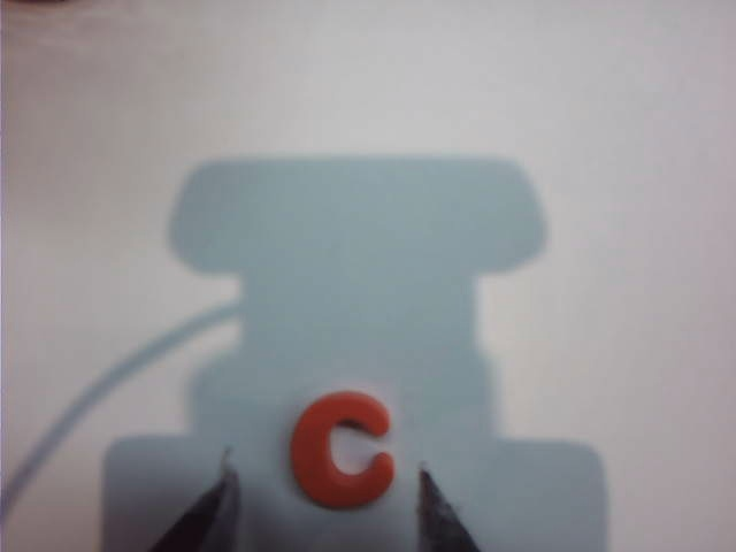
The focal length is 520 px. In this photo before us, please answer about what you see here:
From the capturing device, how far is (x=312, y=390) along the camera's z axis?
0.387 ft

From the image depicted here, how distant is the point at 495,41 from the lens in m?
0.120

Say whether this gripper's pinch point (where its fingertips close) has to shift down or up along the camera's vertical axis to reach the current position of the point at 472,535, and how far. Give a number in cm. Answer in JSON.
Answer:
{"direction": "down", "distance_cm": 2.0}

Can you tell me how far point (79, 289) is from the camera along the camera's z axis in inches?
4.76

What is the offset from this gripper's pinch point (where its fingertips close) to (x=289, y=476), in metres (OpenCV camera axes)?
(-0.010, 0.008, 0.020)

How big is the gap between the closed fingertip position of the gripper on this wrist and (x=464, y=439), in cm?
3.5

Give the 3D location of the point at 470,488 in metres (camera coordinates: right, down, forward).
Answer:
(0.021, 0.047, 0.116)

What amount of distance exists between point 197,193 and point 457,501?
0.091 meters

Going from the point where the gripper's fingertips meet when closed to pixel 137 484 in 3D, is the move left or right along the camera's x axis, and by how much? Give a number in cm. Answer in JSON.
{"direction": "left", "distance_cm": 4.5}

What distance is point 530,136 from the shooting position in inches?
4.68

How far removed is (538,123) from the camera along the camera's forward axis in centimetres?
11.9

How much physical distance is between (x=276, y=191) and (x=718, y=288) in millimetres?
101

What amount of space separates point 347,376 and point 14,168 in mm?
92

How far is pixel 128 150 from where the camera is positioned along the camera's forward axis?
12.2cm

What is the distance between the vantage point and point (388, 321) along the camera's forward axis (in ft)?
0.387

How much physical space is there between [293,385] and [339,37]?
8.1 centimetres

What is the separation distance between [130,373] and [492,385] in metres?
0.082

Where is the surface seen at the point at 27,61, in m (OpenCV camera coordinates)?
(-0.082, -0.051, 0.124)

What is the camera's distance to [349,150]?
4.73 inches

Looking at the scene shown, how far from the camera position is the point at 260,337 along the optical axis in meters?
0.119

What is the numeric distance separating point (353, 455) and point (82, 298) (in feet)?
0.235

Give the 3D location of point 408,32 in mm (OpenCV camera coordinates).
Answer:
(8, -56, 121)
